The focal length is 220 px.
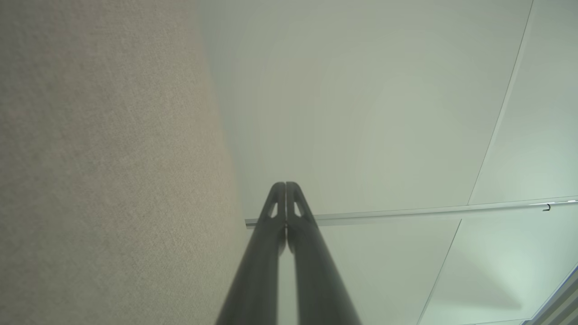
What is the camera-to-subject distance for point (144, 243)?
0.633 feet

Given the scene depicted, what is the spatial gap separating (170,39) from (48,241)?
0.240m

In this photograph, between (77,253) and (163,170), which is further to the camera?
(163,170)

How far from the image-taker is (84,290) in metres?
0.140

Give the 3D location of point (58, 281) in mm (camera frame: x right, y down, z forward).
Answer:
(-138, 65, 125)

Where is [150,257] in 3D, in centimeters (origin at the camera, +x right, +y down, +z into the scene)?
(-12.6, 7.7, 20.0)

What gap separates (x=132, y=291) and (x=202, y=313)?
0.436ft

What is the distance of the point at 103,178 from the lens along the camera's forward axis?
0.517 feet

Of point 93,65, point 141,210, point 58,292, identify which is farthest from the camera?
point 141,210

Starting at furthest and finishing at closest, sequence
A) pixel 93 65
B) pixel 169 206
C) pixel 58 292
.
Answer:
pixel 169 206 → pixel 93 65 → pixel 58 292

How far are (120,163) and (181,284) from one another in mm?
150

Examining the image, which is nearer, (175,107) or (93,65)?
(93,65)

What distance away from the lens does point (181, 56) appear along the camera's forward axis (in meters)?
0.283

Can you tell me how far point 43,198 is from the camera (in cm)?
12.0

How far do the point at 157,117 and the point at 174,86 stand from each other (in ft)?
0.199

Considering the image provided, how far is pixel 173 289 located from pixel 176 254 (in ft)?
0.116

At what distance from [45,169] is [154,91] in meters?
0.126

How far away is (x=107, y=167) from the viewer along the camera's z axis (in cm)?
16.1

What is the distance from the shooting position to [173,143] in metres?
0.245

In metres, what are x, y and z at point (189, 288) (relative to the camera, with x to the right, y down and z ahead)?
(-0.116, 0.136, 0.258)

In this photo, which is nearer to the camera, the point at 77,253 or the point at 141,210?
the point at 77,253

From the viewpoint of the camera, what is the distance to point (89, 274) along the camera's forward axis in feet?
0.473

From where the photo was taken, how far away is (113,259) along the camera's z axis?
163 millimetres
